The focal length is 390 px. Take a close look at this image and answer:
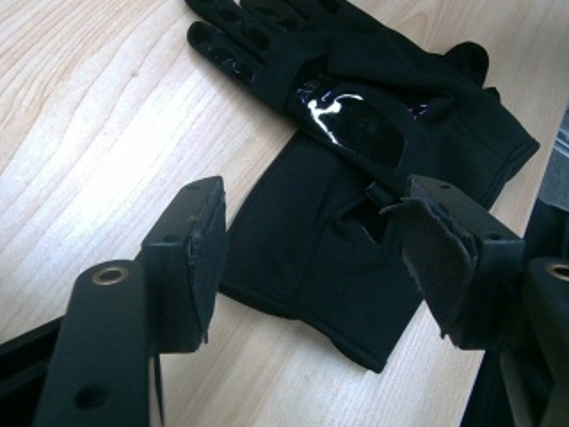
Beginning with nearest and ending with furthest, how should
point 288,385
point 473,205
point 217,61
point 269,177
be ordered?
point 473,205, point 288,385, point 269,177, point 217,61

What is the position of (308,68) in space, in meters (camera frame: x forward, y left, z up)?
(0.213, -0.013, 0.081)

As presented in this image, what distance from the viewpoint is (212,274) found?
9.6cm

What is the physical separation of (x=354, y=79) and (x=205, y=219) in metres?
0.158

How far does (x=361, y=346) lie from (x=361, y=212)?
0.064 m

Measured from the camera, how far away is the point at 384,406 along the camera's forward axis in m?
0.173

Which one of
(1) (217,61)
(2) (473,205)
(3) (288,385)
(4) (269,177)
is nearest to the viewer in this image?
(2) (473,205)

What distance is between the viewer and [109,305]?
0.066 metres

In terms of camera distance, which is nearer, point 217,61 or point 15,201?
point 15,201

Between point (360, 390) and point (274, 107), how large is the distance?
150mm

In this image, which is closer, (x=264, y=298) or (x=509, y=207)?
(x=264, y=298)

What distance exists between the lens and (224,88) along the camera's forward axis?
0.224m

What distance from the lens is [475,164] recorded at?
0.210 metres

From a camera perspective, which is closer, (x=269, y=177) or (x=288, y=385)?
(x=288, y=385)

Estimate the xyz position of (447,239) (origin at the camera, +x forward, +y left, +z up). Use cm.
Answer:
(8.5, -3.6, -0.6)

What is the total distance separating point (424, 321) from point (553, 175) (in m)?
1.082

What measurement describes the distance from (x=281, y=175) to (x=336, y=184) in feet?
0.094

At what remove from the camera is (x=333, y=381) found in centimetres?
17.3

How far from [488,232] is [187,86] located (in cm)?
18.8

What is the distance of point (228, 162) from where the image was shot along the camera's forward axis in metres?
0.205

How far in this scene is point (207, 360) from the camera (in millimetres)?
167

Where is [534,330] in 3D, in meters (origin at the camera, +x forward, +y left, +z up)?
(0.068, -0.045, -0.021)

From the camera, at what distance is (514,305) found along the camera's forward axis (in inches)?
2.94
